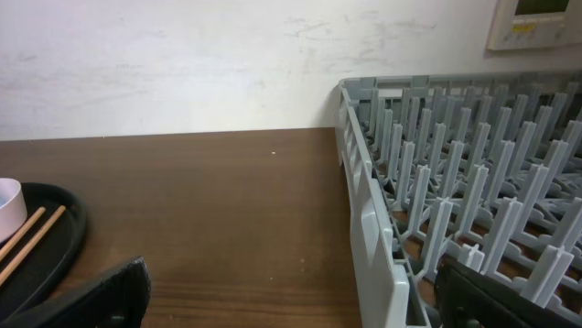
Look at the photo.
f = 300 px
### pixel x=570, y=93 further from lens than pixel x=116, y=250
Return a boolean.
true

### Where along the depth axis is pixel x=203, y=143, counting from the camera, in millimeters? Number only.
582

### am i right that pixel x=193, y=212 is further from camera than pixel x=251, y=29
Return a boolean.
false

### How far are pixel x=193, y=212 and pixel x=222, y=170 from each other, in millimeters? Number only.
106

